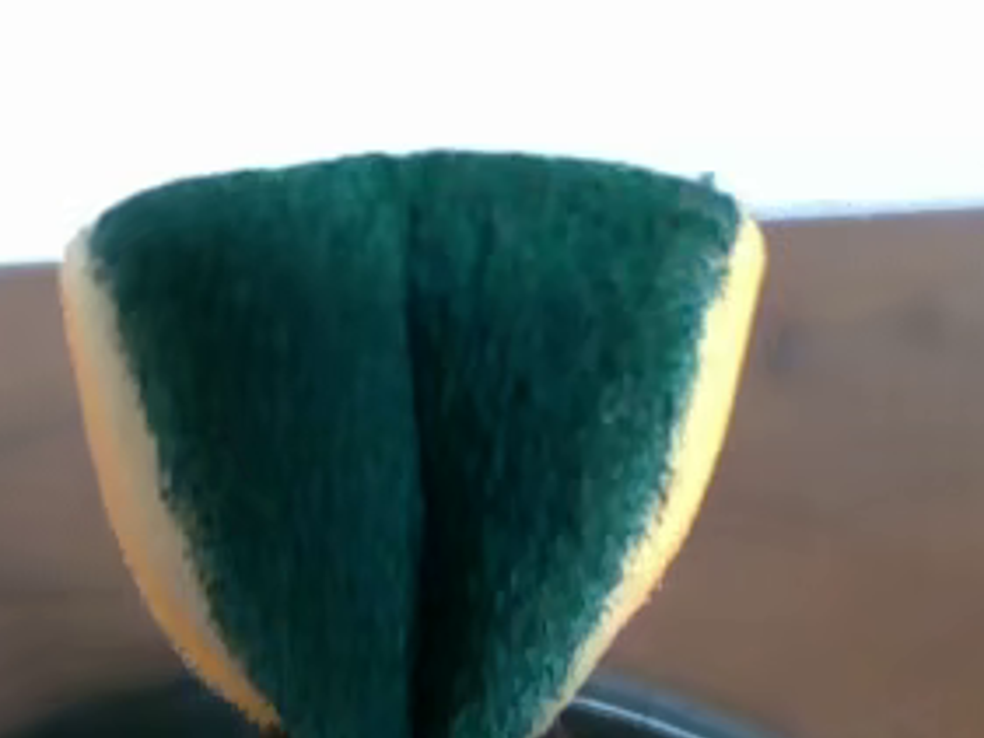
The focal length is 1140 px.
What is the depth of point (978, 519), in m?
0.404
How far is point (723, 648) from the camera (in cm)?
33.2
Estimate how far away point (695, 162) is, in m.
0.476
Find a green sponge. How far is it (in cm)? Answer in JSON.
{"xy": [411, 344], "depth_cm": 7.8}
